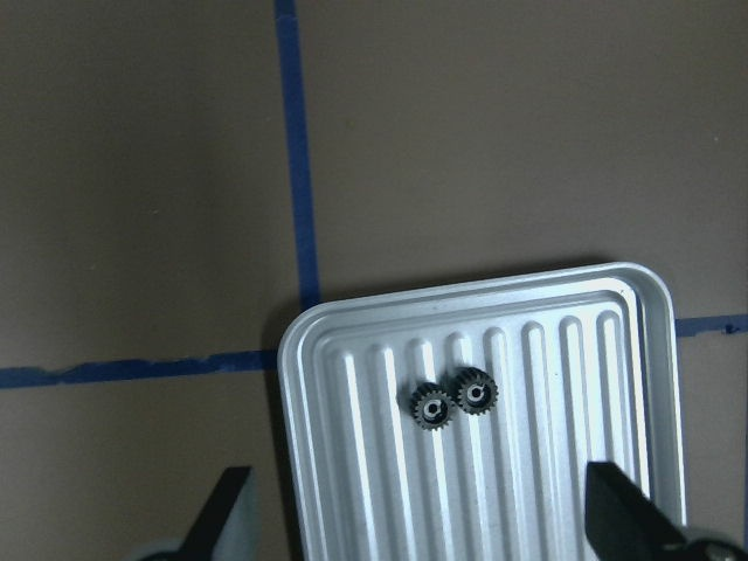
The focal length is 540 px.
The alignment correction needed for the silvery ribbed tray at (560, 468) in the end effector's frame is 86 mm to the right and 57 mm down.
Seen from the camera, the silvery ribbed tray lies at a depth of 291 mm.
